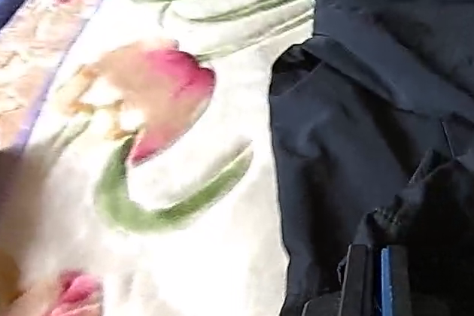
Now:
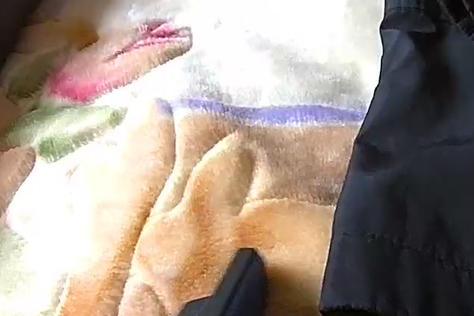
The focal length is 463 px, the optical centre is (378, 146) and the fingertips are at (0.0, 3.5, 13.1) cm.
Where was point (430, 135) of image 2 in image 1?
out of view
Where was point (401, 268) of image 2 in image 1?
out of view
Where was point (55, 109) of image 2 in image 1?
out of view
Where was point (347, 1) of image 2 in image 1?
[251, 263]
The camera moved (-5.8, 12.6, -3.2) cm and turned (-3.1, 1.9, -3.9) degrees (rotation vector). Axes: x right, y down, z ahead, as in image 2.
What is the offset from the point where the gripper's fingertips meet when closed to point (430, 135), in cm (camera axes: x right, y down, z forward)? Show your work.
In image 1: out of view, so can't triangulate
Depth by eye: about 17.2 cm
Right of the camera = (x - centre x) * depth / focal length = (430 - 378) * 17.2 / 463 = 1.9 cm
Down from the camera = (y - centre y) * depth / focal length = (135 - 146) * 17.2 / 463 = -0.4 cm
From the fingertips = (right, down, depth) - fingertips = (1.9, -0.4, 17.2) - (0.0, 3.5, 13.1) = (1.9, -3.9, 4.1) cm
Would closing now pinch that exact spot? no
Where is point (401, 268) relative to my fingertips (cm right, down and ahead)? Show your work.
In image 1: out of view, so can't triangulate
Depth by eye: about 12.1 cm
Right of the camera = (x - centre x) * depth / focal length = (401 - 378) * 12.1 / 463 = 0.6 cm
Down from the camera = (y - centre y) * depth / focal length = (268 - 146) * 12.1 / 463 = 3.2 cm
From the fingertips = (right, down, depth) - fingertips = (0.6, 3.2, 12.1) - (0.0, 3.5, 13.1) = (0.6, -0.3, -1.0) cm
Would closing now pinch that exact spot? yes
